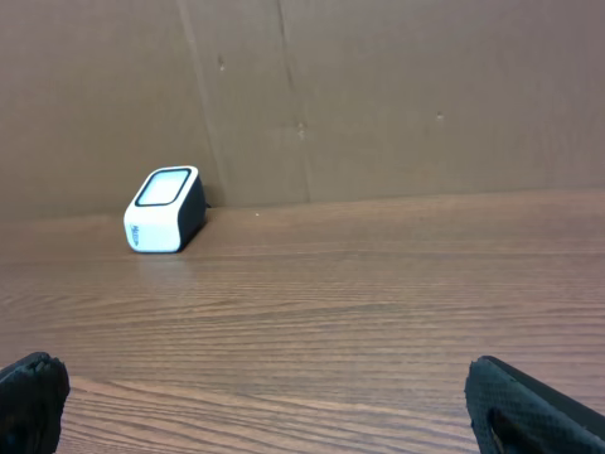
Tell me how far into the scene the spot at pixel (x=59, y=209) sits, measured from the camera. 0.811 m
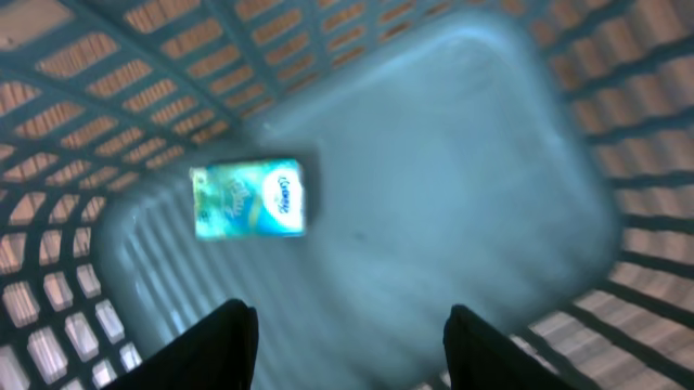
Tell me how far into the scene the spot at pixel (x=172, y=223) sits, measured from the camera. 0.269 m
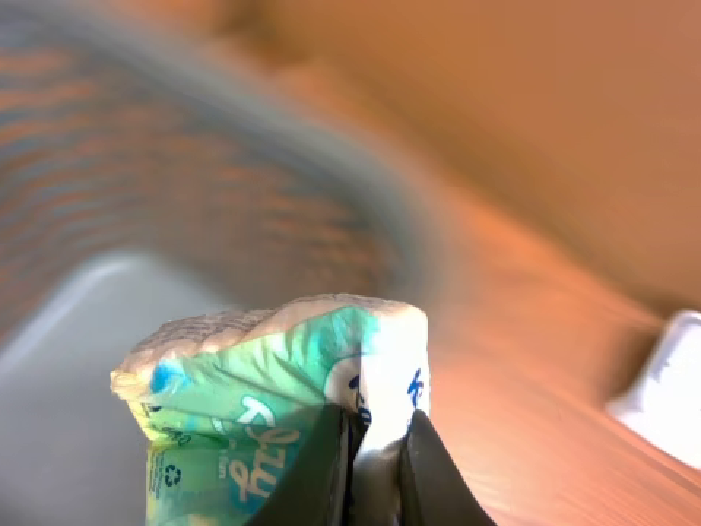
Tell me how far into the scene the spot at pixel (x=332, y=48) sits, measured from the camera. 0.605 m
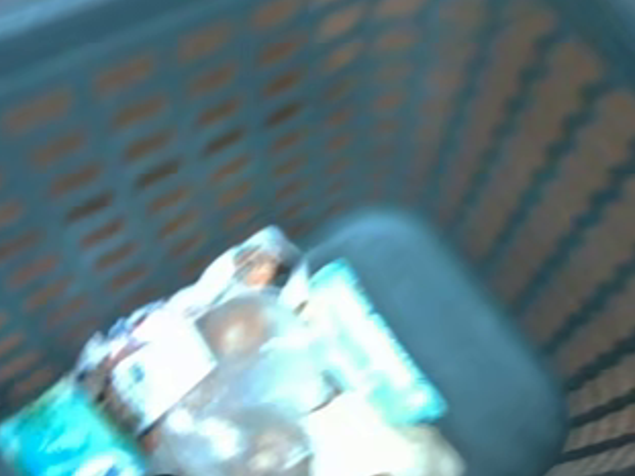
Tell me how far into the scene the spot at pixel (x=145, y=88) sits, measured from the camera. 0.305 m
